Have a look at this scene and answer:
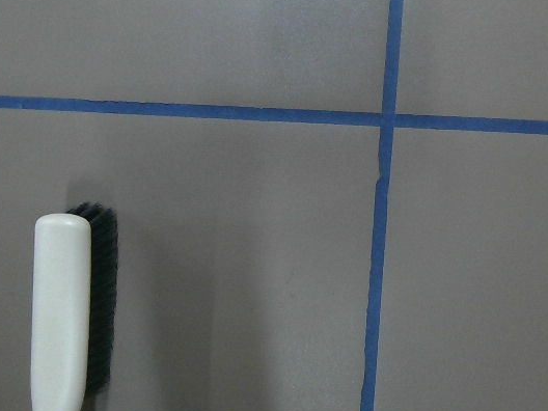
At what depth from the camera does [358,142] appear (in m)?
0.362

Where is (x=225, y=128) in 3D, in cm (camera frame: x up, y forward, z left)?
(6.0, 36.9, 3.7)

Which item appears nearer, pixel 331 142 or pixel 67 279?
pixel 67 279

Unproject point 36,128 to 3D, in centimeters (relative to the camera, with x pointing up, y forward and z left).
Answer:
(6.1, 38.0, 18.9)

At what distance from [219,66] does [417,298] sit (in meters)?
0.232

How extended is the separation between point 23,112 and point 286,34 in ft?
0.712

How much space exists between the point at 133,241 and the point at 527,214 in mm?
299

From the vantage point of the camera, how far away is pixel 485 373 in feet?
1.185

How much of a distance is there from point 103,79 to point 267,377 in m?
0.266

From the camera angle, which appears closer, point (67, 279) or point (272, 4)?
point (67, 279)

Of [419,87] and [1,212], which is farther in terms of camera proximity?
[1,212]

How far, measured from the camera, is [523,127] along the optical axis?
1.157 feet

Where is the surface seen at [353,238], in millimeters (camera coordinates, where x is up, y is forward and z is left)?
(-25, 365, -60)

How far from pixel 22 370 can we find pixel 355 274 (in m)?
0.280

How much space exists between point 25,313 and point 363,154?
29.8 cm

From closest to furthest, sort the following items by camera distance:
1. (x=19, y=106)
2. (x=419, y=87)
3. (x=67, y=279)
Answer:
(x=67, y=279) < (x=419, y=87) < (x=19, y=106)

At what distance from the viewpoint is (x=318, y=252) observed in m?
0.367

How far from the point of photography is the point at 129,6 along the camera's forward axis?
0.371 metres

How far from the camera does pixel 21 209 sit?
38.3 cm

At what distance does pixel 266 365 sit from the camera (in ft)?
1.223

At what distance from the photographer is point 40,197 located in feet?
1.251

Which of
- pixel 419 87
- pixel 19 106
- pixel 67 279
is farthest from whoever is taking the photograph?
pixel 19 106

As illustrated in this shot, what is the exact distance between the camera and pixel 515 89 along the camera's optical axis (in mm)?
352
